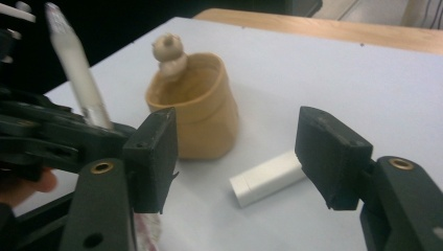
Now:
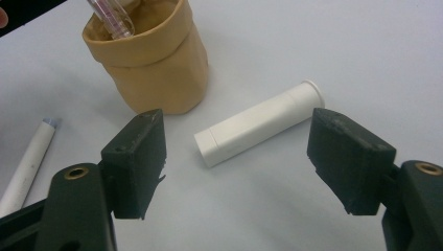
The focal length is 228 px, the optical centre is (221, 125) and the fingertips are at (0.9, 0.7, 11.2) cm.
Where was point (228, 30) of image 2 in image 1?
[254, 84]
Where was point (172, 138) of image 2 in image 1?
[208, 180]
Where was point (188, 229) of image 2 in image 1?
out of view
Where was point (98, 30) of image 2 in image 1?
[159, 96]
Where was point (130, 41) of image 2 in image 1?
[185, 107]
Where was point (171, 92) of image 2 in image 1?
[210, 142]
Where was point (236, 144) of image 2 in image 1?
[265, 188]
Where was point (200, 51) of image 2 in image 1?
[233, 107]
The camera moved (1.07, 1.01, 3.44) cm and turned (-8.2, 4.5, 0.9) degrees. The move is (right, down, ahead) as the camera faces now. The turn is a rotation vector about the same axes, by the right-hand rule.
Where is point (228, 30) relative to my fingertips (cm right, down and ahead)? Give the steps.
Match in image 1: (254, 84)
Lens distortion: small
With the camera's turn undone = (254, 84) rotated by (8.2, -4.5, -0.9) degrees = (236, 49)
Parallax in y = 49 − 30 = 19 px
Pixels from centre = 49 − 125 = -76 px
Depth = (focal length × move down − pixels from centre × move ahead) ÷ parallax = (228 × 1.01 − (-76) × 3.44) ÷ 19 = (230.28 − (-261.44)) ÷ 19 = 491.72 ÷ 19 = 25.9 cm
Right of the camera = (x − centre x) × depth ÷ focal length = (228 − 221) × 25.9 ÷ 228 = 0.8 cm
Down from the camera = (y − centre y) × depth ÷ focal length = (30 − 125) × 25.9 ÷ 228 = -10.8 cm
From the fingertips = (right, down, depth) − fingertips = (0.8, -10.8, 25.9) − (0.9, 0.7, 11.2) = (-0.1, -11.5, 14.7) cm
Would closing now pinch that exact spot? no
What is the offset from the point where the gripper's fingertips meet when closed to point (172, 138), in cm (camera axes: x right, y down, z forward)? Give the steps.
Match in image 1: (208, 180)
Lens distortion: small
With the camera's turn undone = (208, 180) rotated by (8.2, -4.5, -0.9) degrees = (191, 147)
Parallax in x = 191 − 172 = 19 px
Pixels from centre = 191 − 221 = -30 px
Depth = (focal length × move right − pixels from centre × move ahead) ÷ parallax = (228 × 1.07 − (-30) × 3.44) ÷ 19 = (243.96 − (-103.2)) ÷ 19 = 347.16 ÷ 19 = 18.3 cm
Right of the camera = (x − centre x) × depth ÷ focal length = (172 − 221) × 18.3 ÷ 228 = -3.9 cm
Down from the camera = (y − centre y) × depth ÷ focal length = (138 − 125) × 18.3 ÷ 228 = 1.0 cm
From the fingertips = (right, down, depth) − fingertips = (-3.9, 1.0, 18.3) − (0.9, 0.7, 11.2) = (-4.8, 0.3, 7.1) cm
Would closing now pinch that exact spot? no
